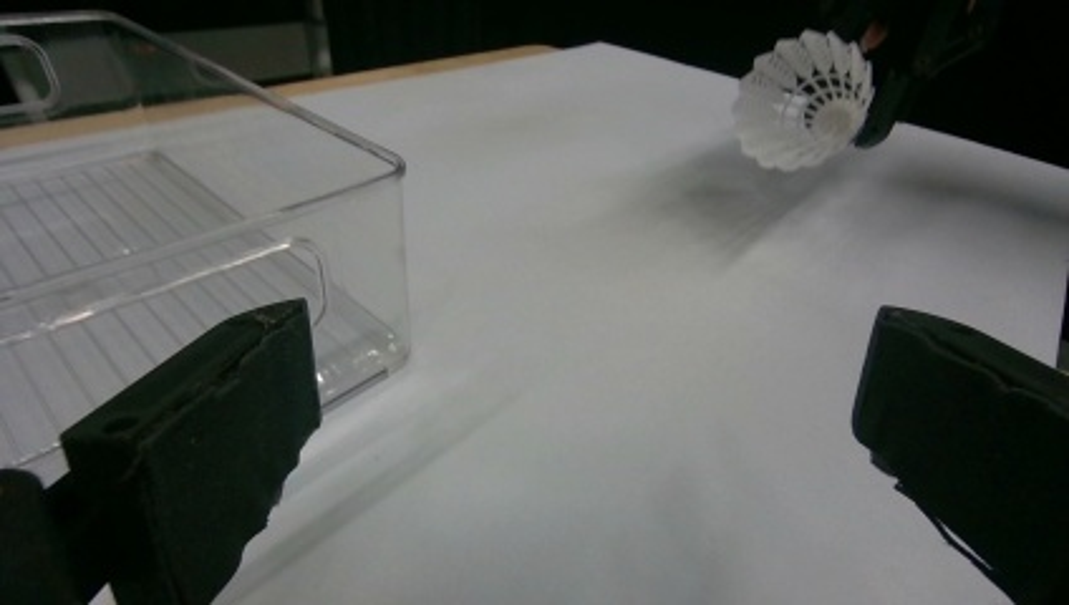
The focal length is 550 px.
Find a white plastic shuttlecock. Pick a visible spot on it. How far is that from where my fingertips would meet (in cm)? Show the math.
Where the fingertips would meet: at (581, 339), depth: about 11.4 cm
White plastic shuttlecock: at (803, 99), depth: about 27.1 cm
Forward = object depth - fingertip depth = 27.1 - 11.4 = 15.7 cm
Right of the fingertips: about 12.4 cm
Down from the fingertips: about -10.9 cm
Distance = sqrt(forward^2 + right^2 + down^2) = sqrt(15.7^2 + 12.4^2 + (-10.9)^2) = 22.8 cm
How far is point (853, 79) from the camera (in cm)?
25.9
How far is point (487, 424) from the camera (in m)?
0.189
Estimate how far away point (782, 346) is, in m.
0.238
